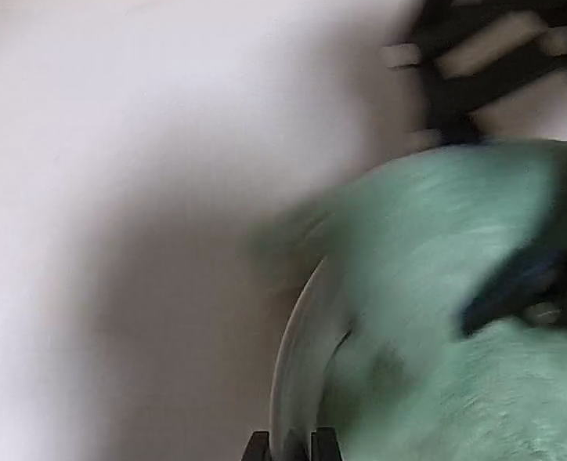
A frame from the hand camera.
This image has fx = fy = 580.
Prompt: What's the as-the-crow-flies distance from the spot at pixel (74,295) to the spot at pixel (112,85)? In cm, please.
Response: Around 17.2 centimeters

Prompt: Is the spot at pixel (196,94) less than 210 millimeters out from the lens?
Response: No

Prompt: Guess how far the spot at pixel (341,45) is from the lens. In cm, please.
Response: Around 43.6 centimeters

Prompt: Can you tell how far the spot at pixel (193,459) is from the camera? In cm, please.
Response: Around 28.3 centimeters

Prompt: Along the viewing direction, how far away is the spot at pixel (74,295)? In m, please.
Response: Around 0.331 meters

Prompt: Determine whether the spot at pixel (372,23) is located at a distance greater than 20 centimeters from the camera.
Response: Yes

